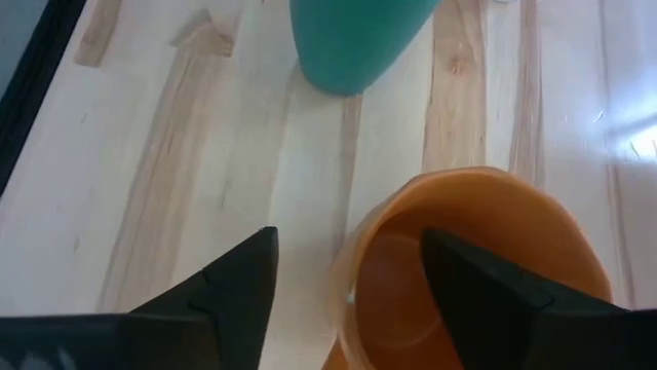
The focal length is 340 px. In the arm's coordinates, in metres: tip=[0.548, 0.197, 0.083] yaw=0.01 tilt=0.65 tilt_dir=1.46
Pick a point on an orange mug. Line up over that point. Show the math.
Orange mug: at (473, 201)
Spot straight below the gripper: (359, 239)
Offset right in the image ≈ 0.047 m
Offset up in the image ≈ 0.016 m
Image right, in the arm's axes = (cos(yaw), sin(yaw)) = (cos(0.01), sin(0.01)) = (1.000, 0.010)
Image up, in the arm's axes = (-sin(yaw), cos(yaw)) = (-0.010, 1.000)
Move = offset right * image right + offset up * image up = 0.047 * (1.000, 0.010) + 0.016 * (-0.010, 1.000) = (0.047, 0.016) m
New position = tip + move = (0.548, 0.197) + (0.047, 0.016) = (0.595, 0.213) m
Length of the move = sqrt(0.047^2 + 0.016^2) = 0.050 m
Lined up before moving (within 0.02 m)? 0.050 >= 0.02, so no
